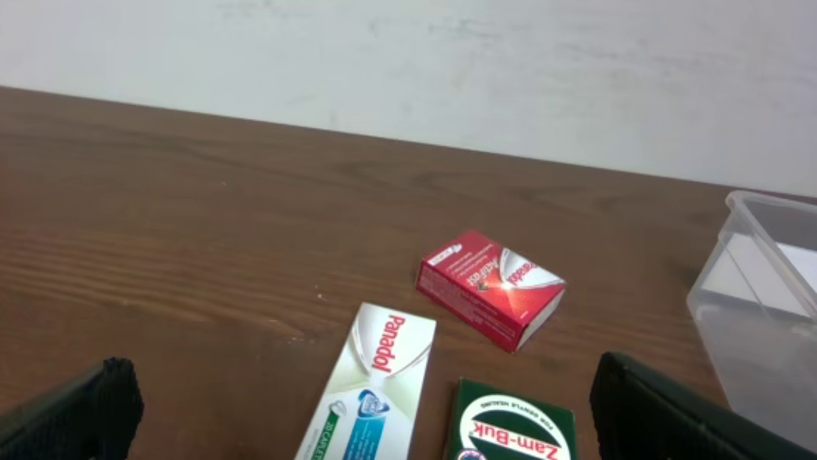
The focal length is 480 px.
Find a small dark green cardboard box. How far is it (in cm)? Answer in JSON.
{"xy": [513, 437], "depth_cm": 24.6}
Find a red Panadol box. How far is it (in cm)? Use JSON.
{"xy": [477, 276], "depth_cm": 34.6}
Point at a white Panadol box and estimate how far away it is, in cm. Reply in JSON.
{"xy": [356, 444], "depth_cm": 23.1}
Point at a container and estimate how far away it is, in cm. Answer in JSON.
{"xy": [755, 304], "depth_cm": 30.0}
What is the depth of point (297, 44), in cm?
55.9
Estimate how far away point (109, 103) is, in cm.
61.7
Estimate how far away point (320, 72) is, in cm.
57.5
